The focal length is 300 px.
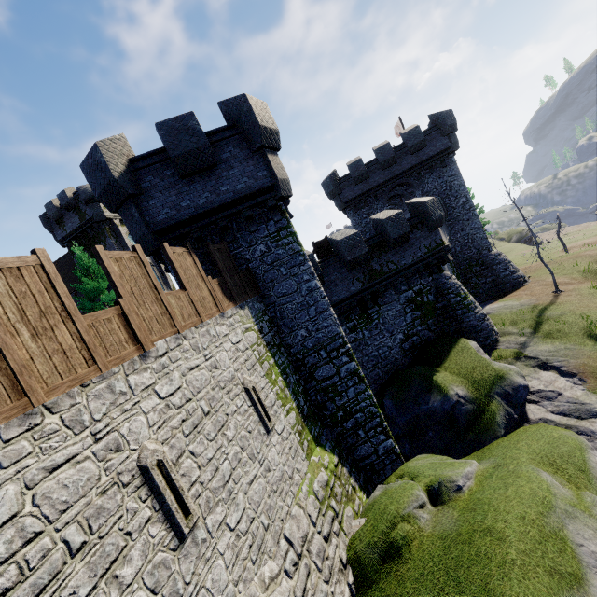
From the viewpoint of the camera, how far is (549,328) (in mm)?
17078

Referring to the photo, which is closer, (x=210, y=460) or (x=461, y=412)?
(x=210, y=460)

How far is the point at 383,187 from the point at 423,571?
84.9 ft

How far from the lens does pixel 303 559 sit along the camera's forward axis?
708 cm

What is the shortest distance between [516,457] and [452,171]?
905 inches

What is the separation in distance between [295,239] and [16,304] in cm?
888

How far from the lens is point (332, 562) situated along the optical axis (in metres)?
7.82

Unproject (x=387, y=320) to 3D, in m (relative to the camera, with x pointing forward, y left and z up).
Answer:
(18.33, -5.47, -1.35)

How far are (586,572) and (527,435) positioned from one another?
20.8ft

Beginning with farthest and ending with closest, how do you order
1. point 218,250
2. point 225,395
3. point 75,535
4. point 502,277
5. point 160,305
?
1. point 502,277
2. point 218,250
3. point 225,395
4. point 160,305
5. point 75,535

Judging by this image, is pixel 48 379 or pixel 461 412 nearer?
pixel 48 379

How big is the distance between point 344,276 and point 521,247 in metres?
55.3

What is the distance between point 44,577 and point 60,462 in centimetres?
118

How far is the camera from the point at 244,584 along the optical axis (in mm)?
5691

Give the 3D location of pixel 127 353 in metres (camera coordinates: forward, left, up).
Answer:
(5.39, 3.09, -0.99)

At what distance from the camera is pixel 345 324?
17.7 meters

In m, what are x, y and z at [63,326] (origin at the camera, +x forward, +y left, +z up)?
(4.63, 3.64, -0.43)

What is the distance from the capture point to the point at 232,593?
17.7ft

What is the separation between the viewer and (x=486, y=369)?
1459cm

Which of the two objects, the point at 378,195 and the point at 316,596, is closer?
the point at 316,596

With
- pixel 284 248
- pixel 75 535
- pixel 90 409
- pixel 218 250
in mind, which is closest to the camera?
pixel 75 535

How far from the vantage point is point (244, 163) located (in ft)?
36.0

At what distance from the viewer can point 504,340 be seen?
1800 centimetres
